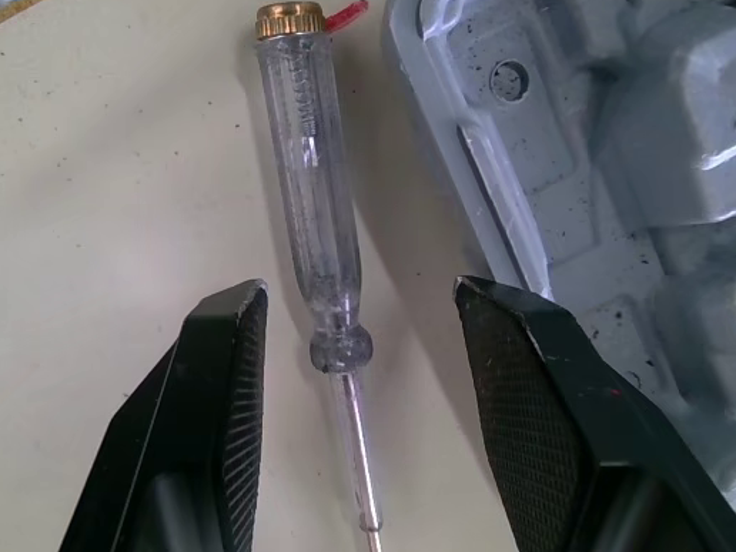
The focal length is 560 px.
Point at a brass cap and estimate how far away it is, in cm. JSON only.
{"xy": [280, 17], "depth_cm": 9.9}
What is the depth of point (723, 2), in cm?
10.2
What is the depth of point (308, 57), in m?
0.100
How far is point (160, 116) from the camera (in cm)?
10.9
